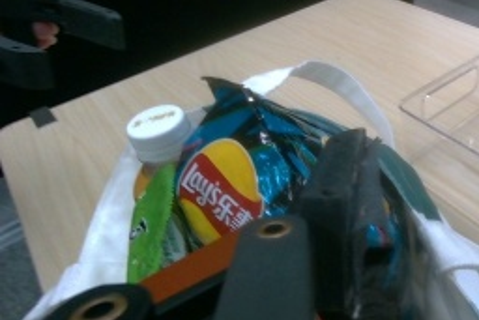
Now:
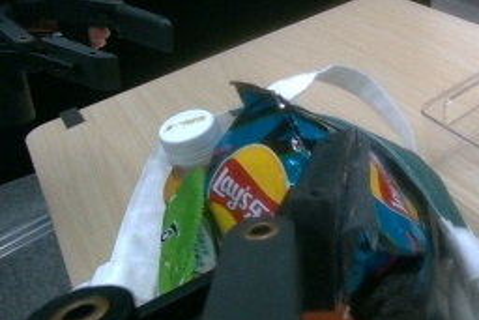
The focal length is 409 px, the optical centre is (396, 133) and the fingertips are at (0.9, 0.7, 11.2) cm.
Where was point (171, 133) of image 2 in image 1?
[139, 129]
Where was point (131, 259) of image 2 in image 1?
[100, 259]
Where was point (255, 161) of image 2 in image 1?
[224, 156]
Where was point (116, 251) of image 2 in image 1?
[85, 252]
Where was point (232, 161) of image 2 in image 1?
[202, 157]
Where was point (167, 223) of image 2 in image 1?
[136, 221]
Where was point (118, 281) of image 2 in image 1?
[86, 282]
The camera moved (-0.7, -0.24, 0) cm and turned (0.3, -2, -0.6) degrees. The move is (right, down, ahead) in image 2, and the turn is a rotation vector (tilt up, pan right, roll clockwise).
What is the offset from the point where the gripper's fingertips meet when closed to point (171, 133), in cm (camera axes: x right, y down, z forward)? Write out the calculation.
Same point in image 1: (139, 129)
Lens distortion: small, but the shift is too small to rely on once the turn is undone
Depth ≈ 21.4 cm
Right of the camera = (x − centre x) × depth / focal length = (171 − 396) × 21.4 / 409 = -11.8 cm
Down from the camera = (y − centre y) × depth / focal length = (133 − 133) × 21.4 / 409 = 0.0 cm
Offset = (right, down, depth) − fingertips = (-11.8, 0.0, 21.4) − (0.9, 0.7, 11.2) = (-12.7, -0.7, 10.2) cm
Between the fingers? no
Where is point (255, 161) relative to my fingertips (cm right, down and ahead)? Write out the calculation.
Same point in image 1: (224, 156)
Lens distortion: small
Without the rotation = (224, 156) rotated by (-0.3, 2, 0.6) degrees = (240, 156)
Disparity in x = 240 − 255 = -15 px
Pixels from centre = 240 − 396 = -156 px
Depth = (focal length × move right − pixels from centre × move ahead) / disparity = (409 × (-0.7) − (-156) × 0) / (-15) = (-286.3 − 0) / (-15) = -286.3 / (-15) = 19.1 cm
Right of the camera = (x − centre x) × depth / focal length = (255 − 396) × 19.1 / 409 = -6.6 cm
Down from the camera = (y − centre y) × depth / focal length = (161 − 133) × 19.1 / 409 = 1.3 cm
Offset = (right, down, depth) − fingertips = (-6.6, 1.3, 19.1) − (0.9, 0.7, 11.2) = (-7.5, 0.6, 7.9) cm
Between the fingers? no
